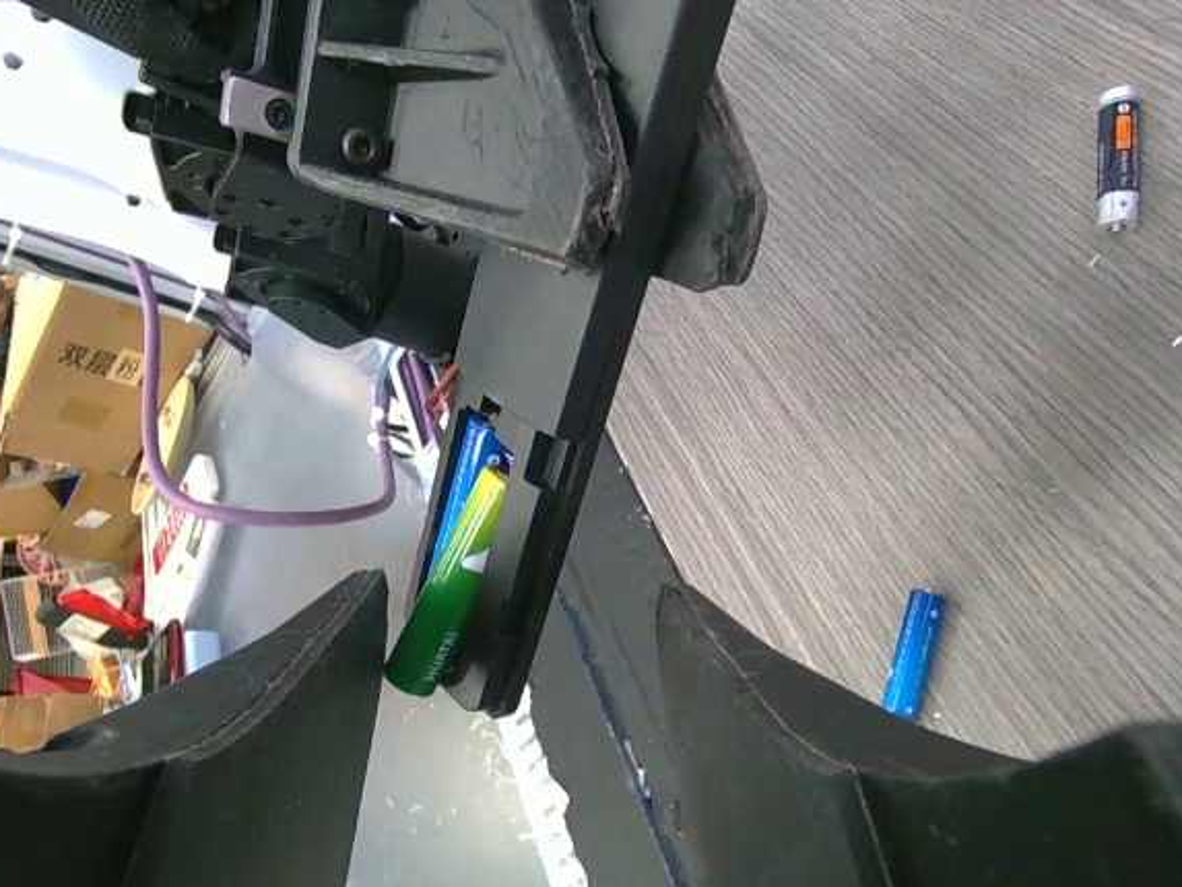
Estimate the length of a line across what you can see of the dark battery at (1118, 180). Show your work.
True span ≈ 4.3 cm
Edge pixels: (1118, 87), (1118, 232)
Span in pixels = 232 − 87 = 145 px
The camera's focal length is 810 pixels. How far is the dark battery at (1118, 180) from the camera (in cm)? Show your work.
Distance = focal length × true span / span in pixels = 810 × 4.3 / 145 = 24.0 cm
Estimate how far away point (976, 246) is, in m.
0.26
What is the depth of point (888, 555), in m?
0.27
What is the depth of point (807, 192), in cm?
31.7
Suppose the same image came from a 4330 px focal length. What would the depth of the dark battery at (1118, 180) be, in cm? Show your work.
Distance = focal length × true span / span in pixels = 4330 × 4.3 / 145 = 128.4 cm
